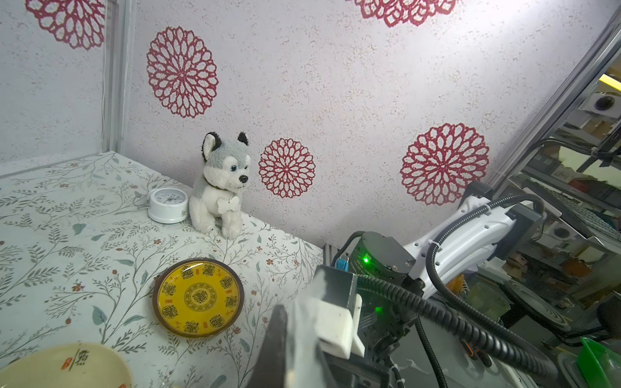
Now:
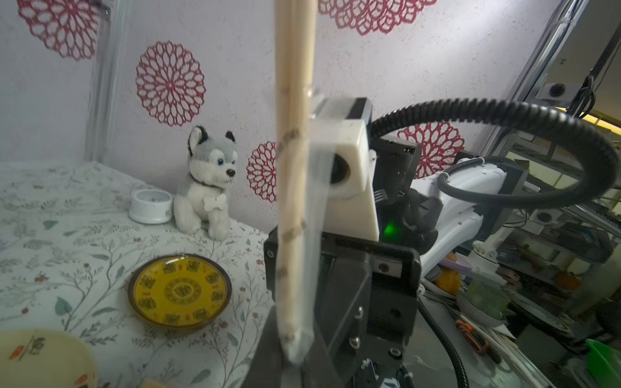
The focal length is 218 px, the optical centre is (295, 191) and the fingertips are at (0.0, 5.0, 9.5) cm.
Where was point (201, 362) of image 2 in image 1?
[218, 369]
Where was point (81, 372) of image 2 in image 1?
[120, 382]
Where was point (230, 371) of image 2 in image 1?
[242, 377]
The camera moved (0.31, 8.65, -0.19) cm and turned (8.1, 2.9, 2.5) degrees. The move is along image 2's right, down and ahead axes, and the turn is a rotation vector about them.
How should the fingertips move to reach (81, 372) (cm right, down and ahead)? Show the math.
In image 1: (120, 382)
Lens distortion: small
Corrected for the turn = (120, 382) rotated by (-8.1, -2.9, -2.5) degrees = (81, 466)
Parallax in y = 466 − 372 = 94 px
Pixels from centre = 466 − 191 = 275 px
Depth = (focal length × move down − pixels from centre × move ahead) / parallax = (218 × 8.65 − 275 × (-0.19)) / 94 = (1885.7 − (-52.25)) / 94 = 1937.95 / 94 = 20.6 cm
Right of the camera ≈ -20.3 cm
Down from the camera ≈ 16.2 cm
From the fingertips = (right, down, depth) − fingertips = (-20.3, 16.2, 20.6) − (0.0, 5.0, 9.5) = (-20.3, 11.2, 11.1) cm
If I closed now, would that point be between the fingertips? no
